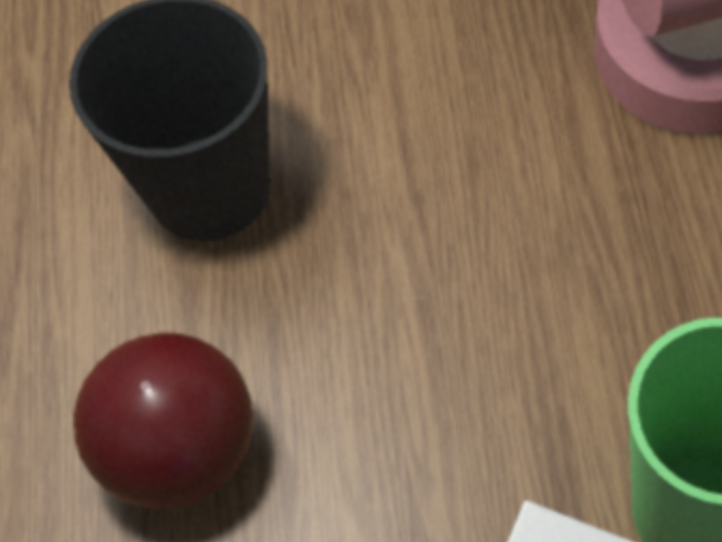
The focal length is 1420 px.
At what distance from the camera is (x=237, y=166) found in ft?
1.978

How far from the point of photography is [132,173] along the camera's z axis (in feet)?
1.961

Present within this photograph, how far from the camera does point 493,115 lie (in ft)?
2.221

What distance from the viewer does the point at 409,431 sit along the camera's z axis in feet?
1.993

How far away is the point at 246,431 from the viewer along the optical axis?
572 mm

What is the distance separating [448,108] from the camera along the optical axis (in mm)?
681

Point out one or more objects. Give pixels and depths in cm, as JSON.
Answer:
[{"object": "ball", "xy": [162, 420], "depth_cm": 54.8}, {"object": "cup", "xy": [718, 435], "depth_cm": 56.2}]

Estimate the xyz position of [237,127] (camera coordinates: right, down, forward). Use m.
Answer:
(-0.049, -0.057, 0.575)

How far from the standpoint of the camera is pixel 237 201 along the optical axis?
2.068 feet

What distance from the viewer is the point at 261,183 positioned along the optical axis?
64.0 cm
